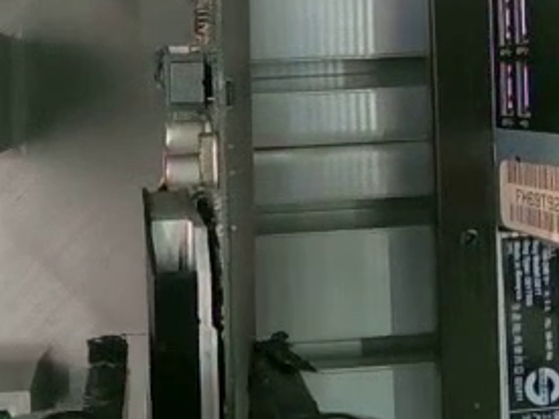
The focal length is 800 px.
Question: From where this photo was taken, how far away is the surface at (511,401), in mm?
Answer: 231

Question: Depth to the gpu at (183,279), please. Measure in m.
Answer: 0.145

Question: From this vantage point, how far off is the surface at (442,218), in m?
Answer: 0.221

